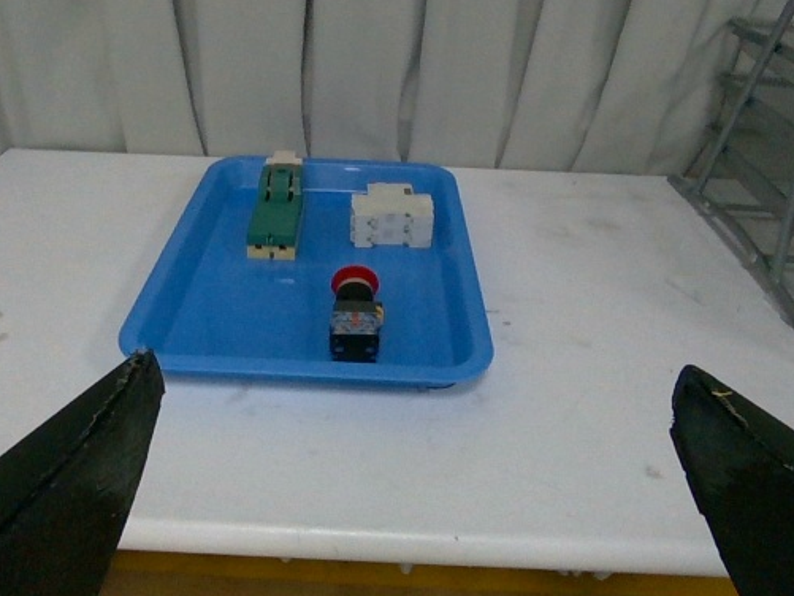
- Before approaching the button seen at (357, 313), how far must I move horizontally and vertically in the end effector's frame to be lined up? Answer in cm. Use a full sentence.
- To line the gripper up with the button seen at (357, 313) in its own frame, it should move 0.3 centimeters to the left and 21.8 centimeters down.
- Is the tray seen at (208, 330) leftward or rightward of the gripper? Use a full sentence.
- Horizontally, the tray seen at (208, 330) is offset from the gripper to the left.
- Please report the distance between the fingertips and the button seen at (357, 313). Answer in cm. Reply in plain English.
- Straight-line range from the fingertips to the button seen at (357, 313): 36.6 centimeters.
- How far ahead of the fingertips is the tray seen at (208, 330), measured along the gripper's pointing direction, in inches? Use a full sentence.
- Looking down the gripper's axis, the fingertips are behind the tray seen at (208, 330) by 12.5 inches.
